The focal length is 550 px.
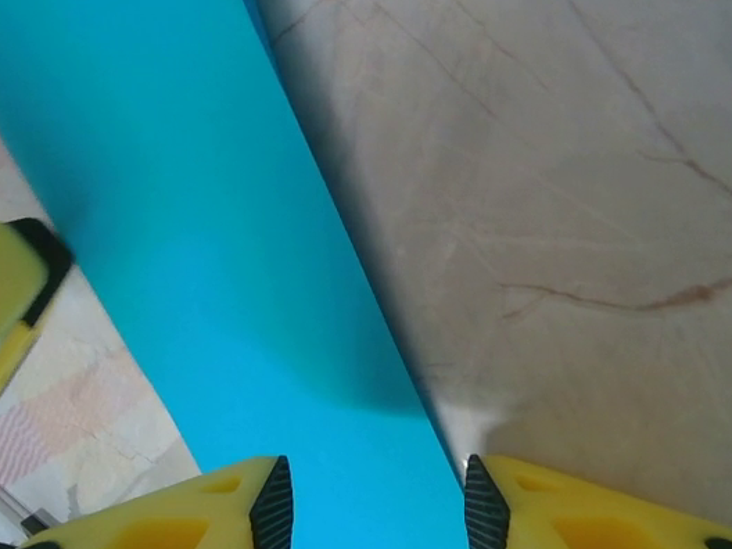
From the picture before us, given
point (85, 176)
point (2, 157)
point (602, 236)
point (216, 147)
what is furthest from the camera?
point (2, 157)

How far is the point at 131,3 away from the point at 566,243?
81 mm

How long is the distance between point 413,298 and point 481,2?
0.04 m

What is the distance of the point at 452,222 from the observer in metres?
0.08

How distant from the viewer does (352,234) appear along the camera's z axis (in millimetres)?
90

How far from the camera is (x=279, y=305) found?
10.6 cm

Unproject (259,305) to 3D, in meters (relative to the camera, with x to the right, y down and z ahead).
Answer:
(-0.021, 0.006, 0.109)

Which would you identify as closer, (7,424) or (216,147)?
(216,147)

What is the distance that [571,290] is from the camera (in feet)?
0.23

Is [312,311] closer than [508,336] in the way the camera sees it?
No

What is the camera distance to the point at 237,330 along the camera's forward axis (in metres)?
0.12

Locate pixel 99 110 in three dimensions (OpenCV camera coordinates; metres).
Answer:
(-0.053, -0.033, 0.109)

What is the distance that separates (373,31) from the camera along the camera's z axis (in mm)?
72

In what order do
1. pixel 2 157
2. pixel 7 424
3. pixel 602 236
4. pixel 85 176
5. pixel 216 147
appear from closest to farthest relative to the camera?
pixel 602 236, pixel 216 147, pixel 85 176, pixel 2 157, pixel 7 424

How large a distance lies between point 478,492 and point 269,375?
0.175ft

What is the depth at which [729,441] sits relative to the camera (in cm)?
6.5

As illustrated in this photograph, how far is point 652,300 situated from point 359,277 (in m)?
0.04

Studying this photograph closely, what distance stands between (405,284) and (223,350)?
0.06 m

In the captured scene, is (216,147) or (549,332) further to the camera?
(216,147)

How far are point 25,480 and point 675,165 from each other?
1.582 ft

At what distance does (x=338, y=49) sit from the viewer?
0.250ft

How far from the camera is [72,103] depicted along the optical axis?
11.2cm

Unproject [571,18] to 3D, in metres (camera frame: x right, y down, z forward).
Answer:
(0.022, -0.027, 0.057)
